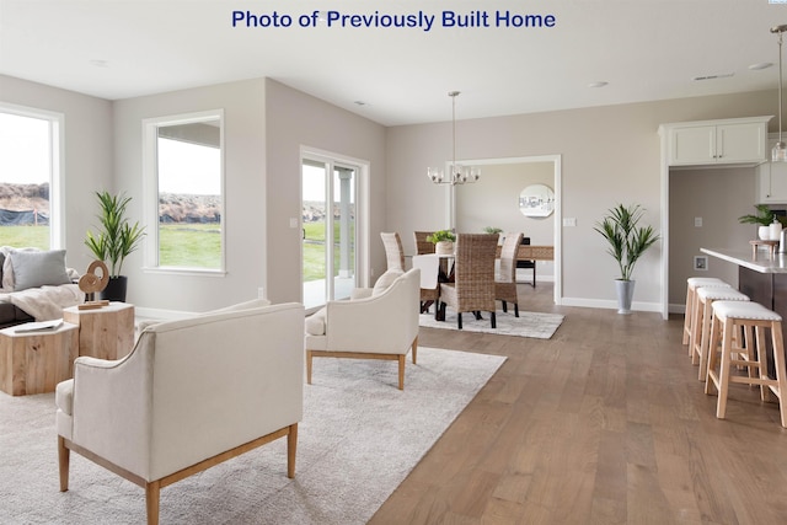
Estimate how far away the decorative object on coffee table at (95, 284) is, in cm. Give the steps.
Edge pixels: (93, 260), (93, 308)
Physical size ≈ 34.4 cm
Size in pixels = 308 − 260 = 48 px
Focal length ≈ 510 px
Distance = focal length × physical size / size in pixels = 510 × 34.4 / 48 = 365.5 cm
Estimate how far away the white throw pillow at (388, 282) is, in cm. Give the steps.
Edge pixels: (372, 295), (401, 270)
Physical size ≈ 28.2 cm
Size in pixels = √((401 − 372)² + (295 − 270)²) = 38 px
Distance = focal length × physical size / size in pixels = 510 × 28.2 / 38 = 378.5 cm
